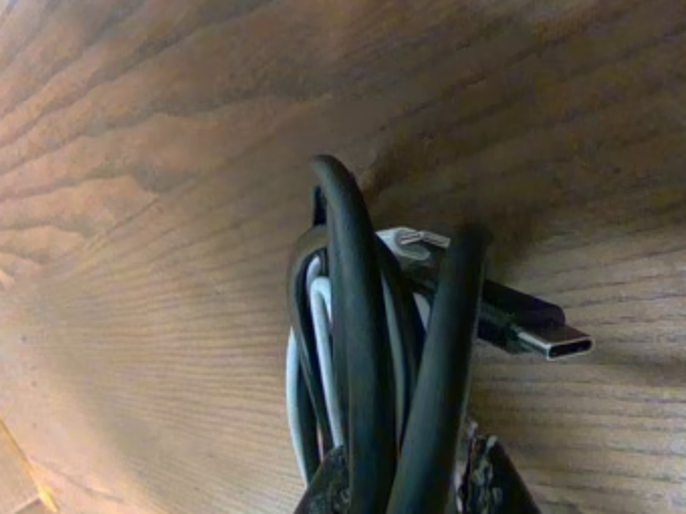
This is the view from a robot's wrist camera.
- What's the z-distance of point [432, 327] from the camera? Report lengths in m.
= 0.084
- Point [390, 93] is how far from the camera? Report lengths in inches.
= 4.7
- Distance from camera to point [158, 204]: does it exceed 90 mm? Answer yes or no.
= yes
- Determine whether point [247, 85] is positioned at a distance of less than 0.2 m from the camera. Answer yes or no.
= yes
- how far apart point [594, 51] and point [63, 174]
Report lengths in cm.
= 22.8
